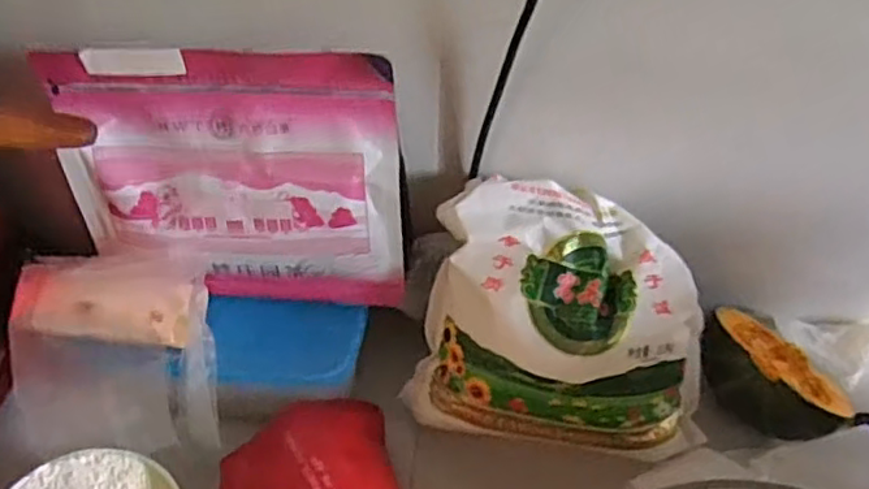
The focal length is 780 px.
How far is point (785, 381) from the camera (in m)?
0.578
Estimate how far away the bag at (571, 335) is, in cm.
56.6
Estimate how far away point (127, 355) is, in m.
0.513
